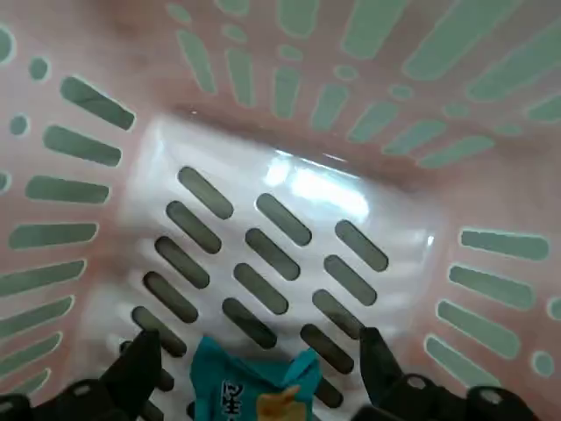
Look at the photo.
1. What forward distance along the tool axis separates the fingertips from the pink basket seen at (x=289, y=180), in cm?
~2.2 cm
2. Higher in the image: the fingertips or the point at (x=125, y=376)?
The fingertips
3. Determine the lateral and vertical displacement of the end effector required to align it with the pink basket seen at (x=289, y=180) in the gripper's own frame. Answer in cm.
1.2 cm to the right, 6.8 cm up
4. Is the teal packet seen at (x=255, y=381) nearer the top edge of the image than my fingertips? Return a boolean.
False
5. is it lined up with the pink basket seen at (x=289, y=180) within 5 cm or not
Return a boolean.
False
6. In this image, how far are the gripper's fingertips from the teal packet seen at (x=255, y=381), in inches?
~0.9 in
